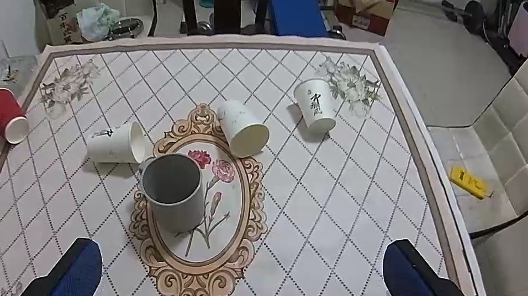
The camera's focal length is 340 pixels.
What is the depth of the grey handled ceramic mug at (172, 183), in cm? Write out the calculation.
True span ~ 12.1 cm
Edge pixels: (166, 154), (184, 234)
Span in the image = sqrt((184 - 166)**2 + (234 - 154)**2) = 82 px
Depth = focal length * true span / span in the image = 340 * 12.1 / 82 = 50.2 cm
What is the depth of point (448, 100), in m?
1.780
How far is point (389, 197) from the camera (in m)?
0.547
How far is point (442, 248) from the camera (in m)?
0.484
